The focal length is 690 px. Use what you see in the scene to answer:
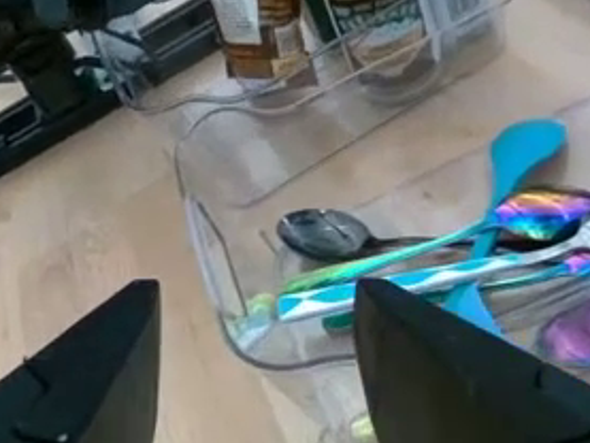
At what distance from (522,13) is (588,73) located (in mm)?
77

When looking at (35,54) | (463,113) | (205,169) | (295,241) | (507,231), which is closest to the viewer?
(507,231)

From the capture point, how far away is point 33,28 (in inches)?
17.27

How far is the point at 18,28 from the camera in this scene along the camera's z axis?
440 millimetres

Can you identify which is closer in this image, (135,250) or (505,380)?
(505,380)

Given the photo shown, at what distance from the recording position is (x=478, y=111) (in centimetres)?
44.7

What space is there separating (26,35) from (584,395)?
0.545 m

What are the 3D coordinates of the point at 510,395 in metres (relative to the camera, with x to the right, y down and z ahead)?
(0.020, 0.017, 0.072)

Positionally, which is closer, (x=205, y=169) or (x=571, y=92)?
(x=571, y=92)

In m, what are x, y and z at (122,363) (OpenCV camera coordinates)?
(-0.019, 0.015, 0.074)

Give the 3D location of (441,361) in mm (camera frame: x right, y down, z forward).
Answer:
(16, 15, 80)

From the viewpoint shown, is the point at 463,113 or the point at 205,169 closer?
the point at 463,113

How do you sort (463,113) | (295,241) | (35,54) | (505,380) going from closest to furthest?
1. (505,380)
2. (295,241)
3. (463,113)
4. (35,54)

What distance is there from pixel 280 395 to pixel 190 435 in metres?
0.053

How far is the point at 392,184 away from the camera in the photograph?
0.432m

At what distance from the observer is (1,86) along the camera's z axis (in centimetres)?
68.7

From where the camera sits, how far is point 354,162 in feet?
1.493

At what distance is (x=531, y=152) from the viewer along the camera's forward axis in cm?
38.8

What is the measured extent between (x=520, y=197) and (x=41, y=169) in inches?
15.47

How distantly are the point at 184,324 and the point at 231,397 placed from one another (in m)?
0.062

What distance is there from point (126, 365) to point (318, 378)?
0.299 m

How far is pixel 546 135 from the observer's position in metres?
0.397

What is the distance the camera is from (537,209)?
1.200ft
